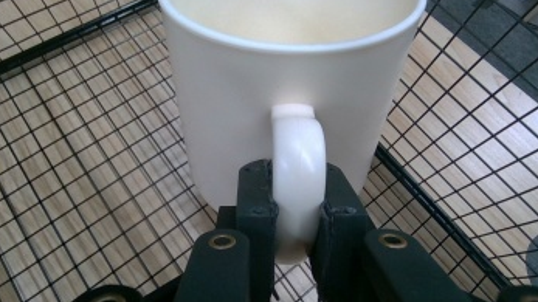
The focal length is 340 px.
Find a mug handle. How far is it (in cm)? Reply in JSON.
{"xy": [300, 152], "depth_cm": 7.8}
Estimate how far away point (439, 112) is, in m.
0.21
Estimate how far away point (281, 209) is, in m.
0.08
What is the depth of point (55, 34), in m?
0.21
